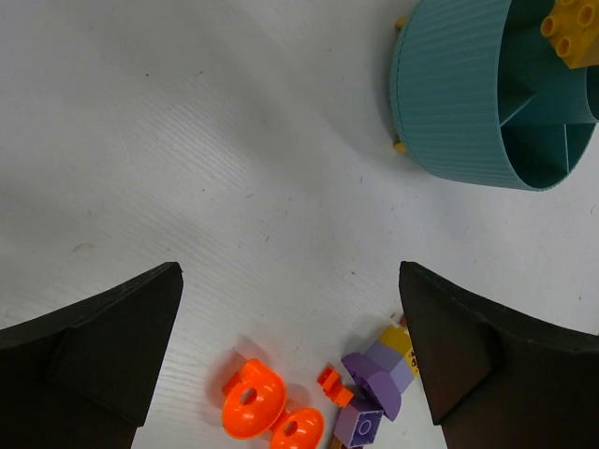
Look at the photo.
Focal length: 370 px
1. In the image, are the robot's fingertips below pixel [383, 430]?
nope
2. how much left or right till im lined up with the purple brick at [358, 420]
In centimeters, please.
right by 5.3
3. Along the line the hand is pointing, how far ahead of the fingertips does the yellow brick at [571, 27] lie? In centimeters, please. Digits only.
10.8
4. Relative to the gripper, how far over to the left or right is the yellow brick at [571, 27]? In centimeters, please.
right by 13.9
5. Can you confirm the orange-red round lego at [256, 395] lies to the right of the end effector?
nope
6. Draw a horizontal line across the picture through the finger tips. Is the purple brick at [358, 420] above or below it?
below
